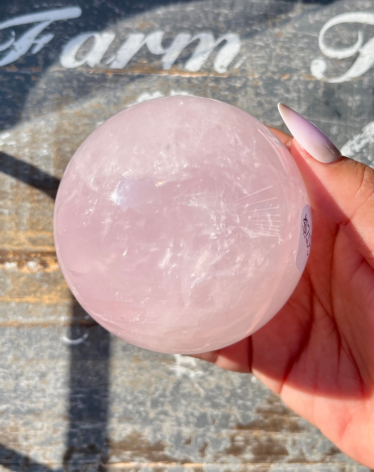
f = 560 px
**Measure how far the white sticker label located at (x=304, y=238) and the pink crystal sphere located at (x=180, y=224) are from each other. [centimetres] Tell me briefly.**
Somewhere around 5.0 centimetres.

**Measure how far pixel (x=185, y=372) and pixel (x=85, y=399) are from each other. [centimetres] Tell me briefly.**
Somewhere around 5.0 centimetres.

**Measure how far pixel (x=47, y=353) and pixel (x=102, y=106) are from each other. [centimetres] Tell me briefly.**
Somewhere around 12.8 centimetres.

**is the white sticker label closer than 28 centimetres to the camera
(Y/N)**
Y

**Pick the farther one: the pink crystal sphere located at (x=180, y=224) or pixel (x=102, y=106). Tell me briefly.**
Pixel (x=102, y=106) is the farther one.

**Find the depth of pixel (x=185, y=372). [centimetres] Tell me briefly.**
It's about 27.7 centimetres away.

